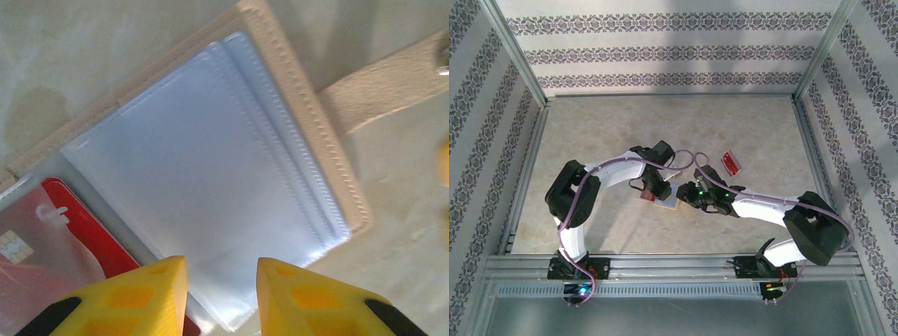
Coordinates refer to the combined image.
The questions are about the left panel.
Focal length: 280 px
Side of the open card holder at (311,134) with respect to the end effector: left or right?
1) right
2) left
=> 1
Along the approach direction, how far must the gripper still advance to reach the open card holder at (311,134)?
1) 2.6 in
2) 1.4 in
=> 2
